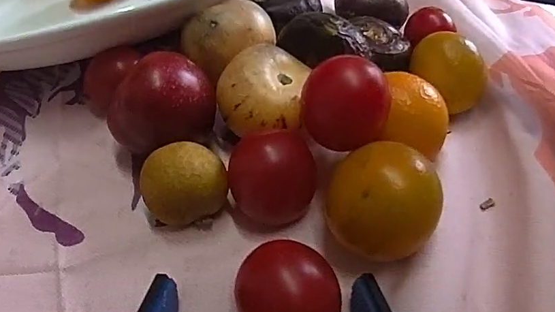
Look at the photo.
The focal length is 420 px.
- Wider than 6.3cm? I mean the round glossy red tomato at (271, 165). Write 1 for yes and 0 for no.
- 0
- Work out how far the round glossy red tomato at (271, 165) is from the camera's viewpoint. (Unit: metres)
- 0.128m
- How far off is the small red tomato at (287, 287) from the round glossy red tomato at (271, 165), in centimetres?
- 4.0cm
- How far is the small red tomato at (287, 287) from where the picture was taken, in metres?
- 0.103m
